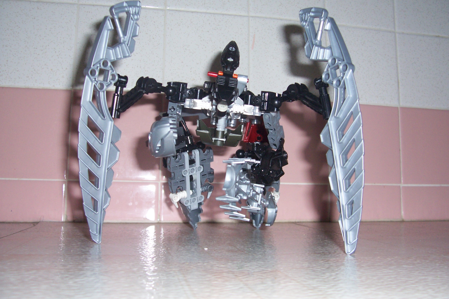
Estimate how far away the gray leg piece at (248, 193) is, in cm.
43.8
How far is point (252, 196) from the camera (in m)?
0.415
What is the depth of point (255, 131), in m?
0.450
